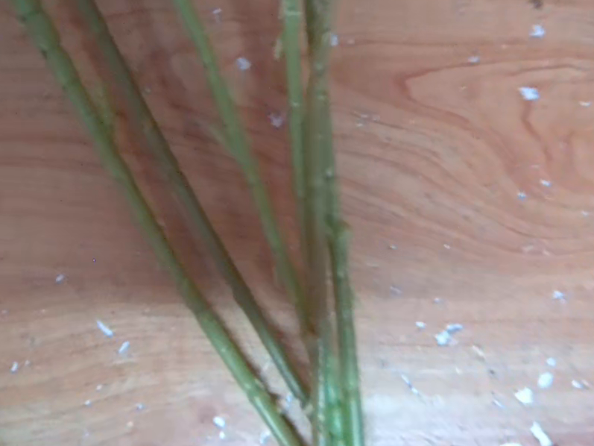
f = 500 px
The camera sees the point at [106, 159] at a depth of 14.6 centimeters.
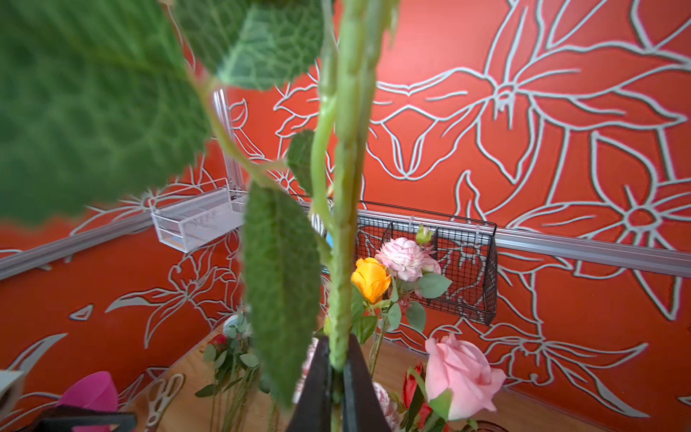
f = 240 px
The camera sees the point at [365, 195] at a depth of 66.5 centimeters.
